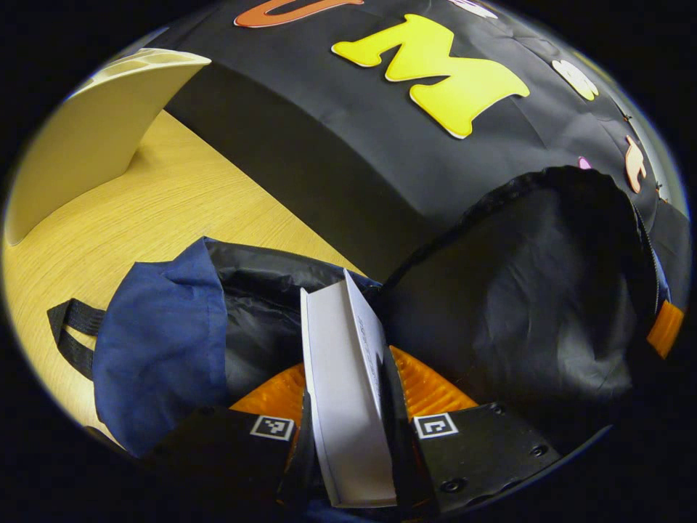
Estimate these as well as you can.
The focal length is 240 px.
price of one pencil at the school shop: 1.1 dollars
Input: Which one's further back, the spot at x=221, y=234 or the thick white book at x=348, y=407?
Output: The spot at x=221, y=234
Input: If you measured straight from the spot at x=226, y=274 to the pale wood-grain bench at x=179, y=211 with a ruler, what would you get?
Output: 0.139 m
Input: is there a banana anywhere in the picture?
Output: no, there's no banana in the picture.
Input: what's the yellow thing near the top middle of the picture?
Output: it's a yellow cut-out letter m.
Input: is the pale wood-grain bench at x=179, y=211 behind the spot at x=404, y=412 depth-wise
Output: Yep
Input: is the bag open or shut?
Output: wide open
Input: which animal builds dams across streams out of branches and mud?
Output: beavers build dams out of branches and mud.
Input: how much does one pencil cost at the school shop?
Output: one pencil costs 1.1 dollars.
